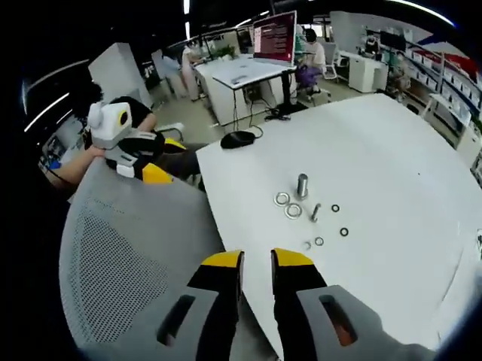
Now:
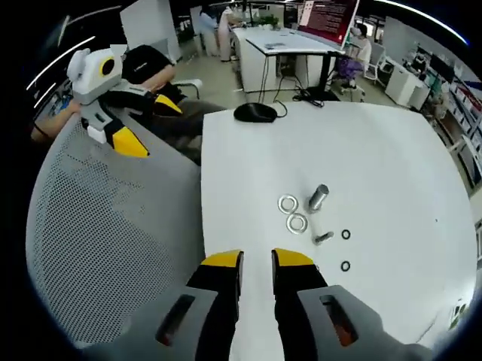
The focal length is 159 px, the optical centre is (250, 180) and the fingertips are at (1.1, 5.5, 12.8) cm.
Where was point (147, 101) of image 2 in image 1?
[157, 144]
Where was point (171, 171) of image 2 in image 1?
[183, 198]
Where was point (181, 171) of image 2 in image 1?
[190, 197]
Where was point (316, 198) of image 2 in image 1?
[301, 186]
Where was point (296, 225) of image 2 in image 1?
[293, 212]
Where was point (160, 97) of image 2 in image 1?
[167, 139]
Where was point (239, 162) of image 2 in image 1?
[235, 180]
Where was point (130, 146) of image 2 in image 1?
[158, 175]
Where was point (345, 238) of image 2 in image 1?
[335, 210]
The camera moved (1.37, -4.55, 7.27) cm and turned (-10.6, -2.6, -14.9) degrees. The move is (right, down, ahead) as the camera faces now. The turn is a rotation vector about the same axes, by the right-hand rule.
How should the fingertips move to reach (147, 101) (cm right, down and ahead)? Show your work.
In image 1: (157, 144)
Lens distortion: too large to triangulate
Depth by eye ~ 16.8 cm
Right of the camera ~ -14.4 cm
Down from the camera ~ -11.1 cm
From the fingertips = (right, down, depth) - fingertips = (-14.4, -11.1, 16.8) - (1.1, 5.5, 12.8) = (-15.5, -16.6, 4.0) cm
Between the fingers? no
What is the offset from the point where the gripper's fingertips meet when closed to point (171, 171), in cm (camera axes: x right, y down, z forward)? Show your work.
In image 1: (183, 198)
Lens distortion: too large to triangulate
Depth by eye ~ 27.7 cm
Right of the camera ~ -15.2 cm
Down from the camera ~ -1.7 cm
From the fingertips = (right, down, depth) - fingertips = (-15.2, -1.7, 27.7) - (1.1, 5.5, 12.8) = (-16.3, -7.2, 14.9) cm
Between the fingers? no
